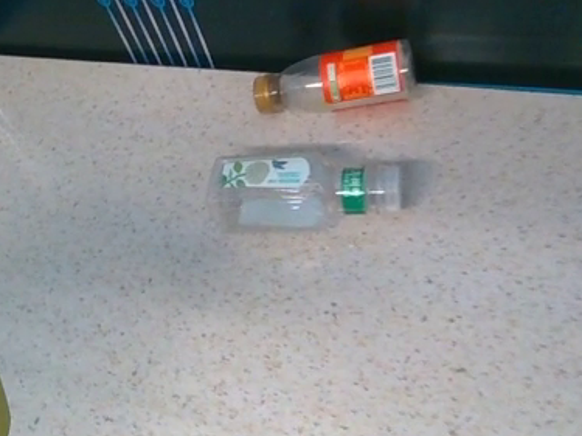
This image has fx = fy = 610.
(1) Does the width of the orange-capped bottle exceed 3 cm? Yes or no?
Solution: Yes
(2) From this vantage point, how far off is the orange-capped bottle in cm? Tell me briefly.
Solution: The range from the camera to the orange-capped bottle is 56.6 cm.
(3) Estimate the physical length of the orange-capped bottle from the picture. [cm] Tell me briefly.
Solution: The span of the orange-capped bottle along its longest direction is 15.6 cm.
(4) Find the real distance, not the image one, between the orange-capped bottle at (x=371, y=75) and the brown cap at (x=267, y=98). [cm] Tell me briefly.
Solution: distance from the orange-capped bottle at (x=371, y=75) to the brown cap at (x=267, y=98) is roughly 10.7 cm
